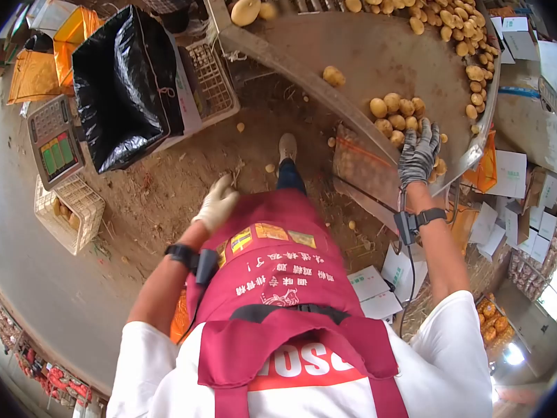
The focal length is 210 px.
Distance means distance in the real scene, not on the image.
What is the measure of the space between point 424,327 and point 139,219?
4.757 ft

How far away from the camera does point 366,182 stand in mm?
880

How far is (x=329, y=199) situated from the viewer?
48.70 inches

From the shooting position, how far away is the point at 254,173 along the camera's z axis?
1123mm

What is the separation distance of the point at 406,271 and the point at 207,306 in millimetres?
1377

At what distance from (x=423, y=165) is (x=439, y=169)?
0.16 m

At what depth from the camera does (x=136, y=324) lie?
211mm

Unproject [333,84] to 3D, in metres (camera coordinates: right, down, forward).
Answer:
(0.099, -0.222, 0.326)

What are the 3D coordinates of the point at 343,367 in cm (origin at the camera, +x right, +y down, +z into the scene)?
(6.3, 15.3, 15.6)

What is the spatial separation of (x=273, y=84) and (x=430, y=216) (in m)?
0.94

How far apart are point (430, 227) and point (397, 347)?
0.24 m

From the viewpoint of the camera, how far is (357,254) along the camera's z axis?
1403mm

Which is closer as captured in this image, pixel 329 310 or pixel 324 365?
pixel 324 365

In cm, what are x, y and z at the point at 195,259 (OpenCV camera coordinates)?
(-15.3, 9.3, 36.4)

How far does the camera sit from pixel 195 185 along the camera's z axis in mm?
1112

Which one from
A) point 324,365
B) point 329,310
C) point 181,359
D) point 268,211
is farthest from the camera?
point 268,211

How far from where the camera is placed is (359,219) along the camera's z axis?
1302 millimetres

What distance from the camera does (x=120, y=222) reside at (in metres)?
1.14

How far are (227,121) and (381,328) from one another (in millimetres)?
1047

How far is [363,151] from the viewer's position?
86.5 centimetres

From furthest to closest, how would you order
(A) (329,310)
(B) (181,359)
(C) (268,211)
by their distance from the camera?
(C) (268,211) → (A) (329,310) → (B) (181,359)

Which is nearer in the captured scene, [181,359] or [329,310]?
[181,359]
